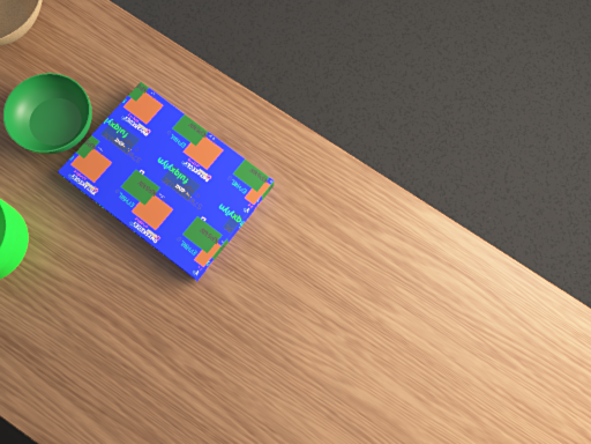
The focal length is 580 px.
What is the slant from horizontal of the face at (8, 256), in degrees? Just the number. 89
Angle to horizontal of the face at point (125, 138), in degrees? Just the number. 0
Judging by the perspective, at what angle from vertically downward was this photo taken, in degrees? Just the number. 14
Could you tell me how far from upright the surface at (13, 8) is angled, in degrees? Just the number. 90
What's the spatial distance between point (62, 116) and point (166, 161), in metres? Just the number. 0.160
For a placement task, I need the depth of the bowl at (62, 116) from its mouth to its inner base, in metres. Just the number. 0.031
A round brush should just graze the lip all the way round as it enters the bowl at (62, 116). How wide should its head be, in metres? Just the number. 0.105
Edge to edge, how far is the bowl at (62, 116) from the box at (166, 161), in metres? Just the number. 0.006
